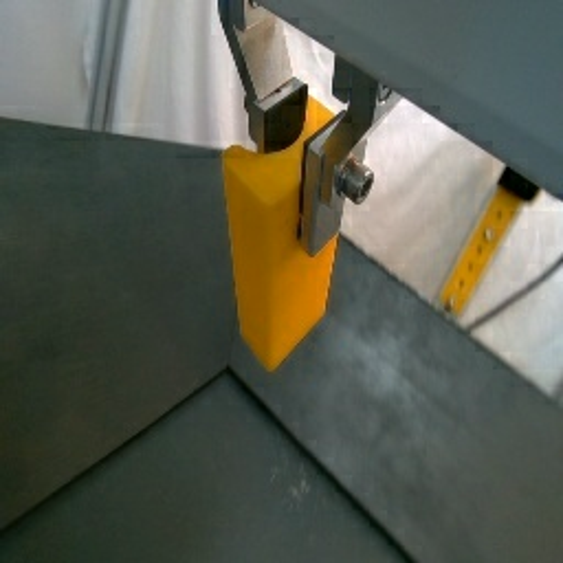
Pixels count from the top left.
Quick one: depth of point column 335, row 526?

Point column 335, row 526 appears at a camera distance of 33.9 cm.

Say the depth of point column 161, row 75.

The picture puts point column 161, row 75 at a depth of 71.8 cm.

please estimate depth for point column 330, row 438

Seen from the camera, point column 330, row 438 lies at a depth of 38.2 cm.

Please determine how far apart point column 335, row 526 and point column 240, row 188 are.

The distance of point column 335, row 526 from point column 240, row 188 is about 30.6 cm.

